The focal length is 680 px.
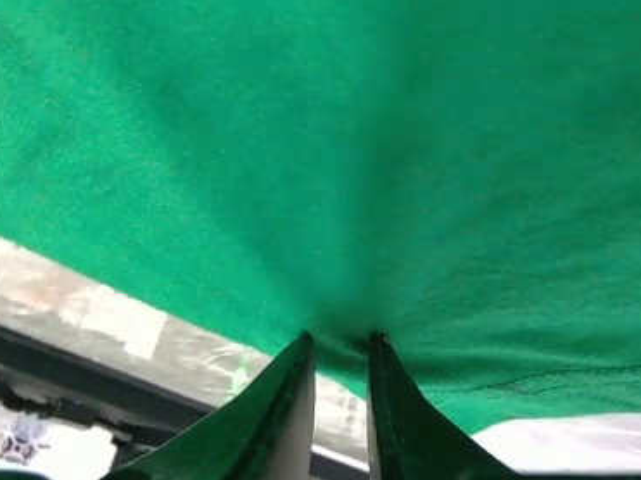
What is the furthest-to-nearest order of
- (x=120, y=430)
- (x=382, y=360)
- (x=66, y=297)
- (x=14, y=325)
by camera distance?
(x=120, y=430), (x=14, y=325), (x=66, y=297), (x=382, y=360)

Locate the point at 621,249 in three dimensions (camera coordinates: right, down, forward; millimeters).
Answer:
(44, 1, 98)

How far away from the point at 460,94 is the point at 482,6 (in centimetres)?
1.3

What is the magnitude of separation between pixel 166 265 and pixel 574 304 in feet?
0.264

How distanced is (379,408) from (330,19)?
0.187 feet

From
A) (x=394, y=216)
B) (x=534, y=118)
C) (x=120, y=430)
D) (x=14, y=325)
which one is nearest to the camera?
(x=534, y=118)

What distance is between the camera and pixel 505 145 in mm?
84

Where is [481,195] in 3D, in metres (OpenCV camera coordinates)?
(0.023, -0.006, 0.095)

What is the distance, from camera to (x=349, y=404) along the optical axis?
20.9cm

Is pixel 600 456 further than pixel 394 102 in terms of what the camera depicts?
Yes

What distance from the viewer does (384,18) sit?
72 mm

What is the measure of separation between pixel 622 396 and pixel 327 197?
82mm

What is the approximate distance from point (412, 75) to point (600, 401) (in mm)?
100

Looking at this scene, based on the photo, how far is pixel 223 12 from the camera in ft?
0.254

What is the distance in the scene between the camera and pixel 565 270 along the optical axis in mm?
105

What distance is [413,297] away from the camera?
0.126 metres

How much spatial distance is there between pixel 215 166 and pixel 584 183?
0.054 m

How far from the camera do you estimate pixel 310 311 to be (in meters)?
0.144

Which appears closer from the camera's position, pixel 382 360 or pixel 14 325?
pixel 382 360

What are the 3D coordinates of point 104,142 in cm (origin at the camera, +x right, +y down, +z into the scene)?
(-3.3, -1.5, 10.8)

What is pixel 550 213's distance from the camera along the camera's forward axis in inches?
3.70

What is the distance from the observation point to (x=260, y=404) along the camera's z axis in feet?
0.338
